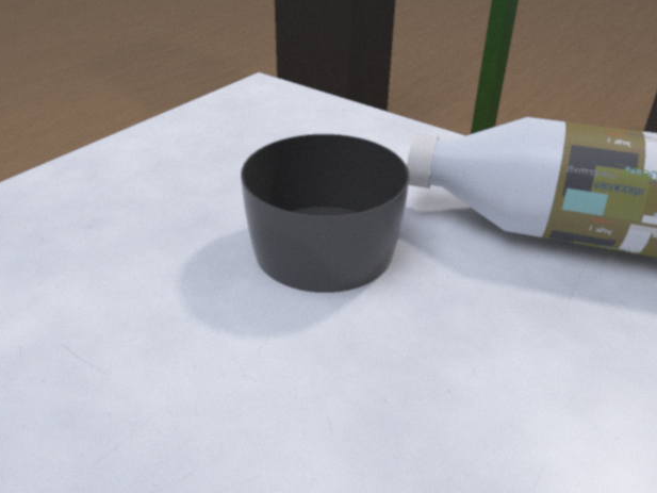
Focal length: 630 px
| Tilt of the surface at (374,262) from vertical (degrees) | 7 degrees |
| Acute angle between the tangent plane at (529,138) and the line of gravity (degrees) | 66 degrees |
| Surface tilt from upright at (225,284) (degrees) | 90 degrees |
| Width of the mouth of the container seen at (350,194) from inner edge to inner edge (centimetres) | 8.2 centimeters |
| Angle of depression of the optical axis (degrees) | 36 degrees |
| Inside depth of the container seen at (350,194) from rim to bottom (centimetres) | 4.5 centimeters |
